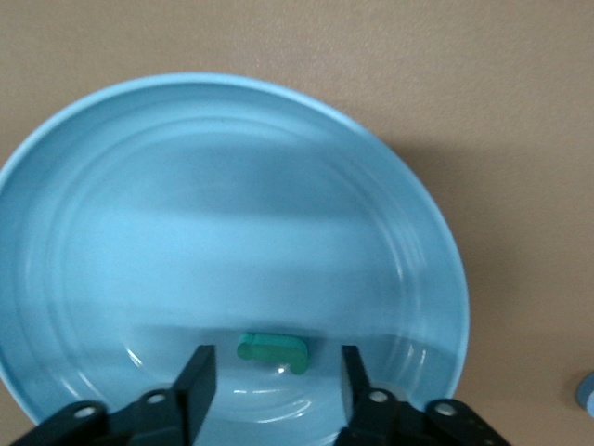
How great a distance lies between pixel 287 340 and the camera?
164mm

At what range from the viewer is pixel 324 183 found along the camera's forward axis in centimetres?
14.0

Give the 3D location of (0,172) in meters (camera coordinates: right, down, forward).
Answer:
(-0.106, -0.019, 0.126)

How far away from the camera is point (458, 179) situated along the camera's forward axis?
0.146 m

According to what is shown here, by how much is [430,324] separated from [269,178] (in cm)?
8.8

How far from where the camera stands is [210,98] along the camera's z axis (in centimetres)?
12.5

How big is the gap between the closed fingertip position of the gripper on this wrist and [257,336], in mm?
15

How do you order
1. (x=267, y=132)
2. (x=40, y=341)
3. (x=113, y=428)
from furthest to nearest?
(x=40, y=341) > (x=267, y=132) > (x=113, y=428)

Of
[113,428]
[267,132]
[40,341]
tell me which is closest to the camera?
[113,428]

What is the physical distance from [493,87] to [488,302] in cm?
9.1

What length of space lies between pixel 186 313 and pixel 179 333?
0.011m

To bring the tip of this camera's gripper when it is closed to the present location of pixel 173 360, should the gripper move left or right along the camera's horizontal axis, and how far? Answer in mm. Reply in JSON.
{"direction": "left", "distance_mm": 51}

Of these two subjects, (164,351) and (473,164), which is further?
(164,351)

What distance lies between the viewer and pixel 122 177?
0.474ft

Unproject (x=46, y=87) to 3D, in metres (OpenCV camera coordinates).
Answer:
(-0.103, -0.056, 0.144)

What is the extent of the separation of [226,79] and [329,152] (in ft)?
0.141

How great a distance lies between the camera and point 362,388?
0.396 feet

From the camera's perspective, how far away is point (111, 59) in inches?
5.51

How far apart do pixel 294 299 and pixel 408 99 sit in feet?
0.311

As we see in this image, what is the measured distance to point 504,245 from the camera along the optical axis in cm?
15.3

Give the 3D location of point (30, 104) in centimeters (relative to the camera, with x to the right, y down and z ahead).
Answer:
(-11.1, -5.0, 14.7)

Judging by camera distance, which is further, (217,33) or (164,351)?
(164,351)

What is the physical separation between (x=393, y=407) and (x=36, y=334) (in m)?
0.153

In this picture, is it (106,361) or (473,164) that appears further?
(106,361)

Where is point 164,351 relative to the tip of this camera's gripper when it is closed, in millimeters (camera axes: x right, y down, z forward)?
(-54, -3, 6)

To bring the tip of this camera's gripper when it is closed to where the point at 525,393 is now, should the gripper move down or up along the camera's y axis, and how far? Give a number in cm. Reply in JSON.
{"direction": "down", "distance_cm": 1.9}

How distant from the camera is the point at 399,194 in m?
0.128
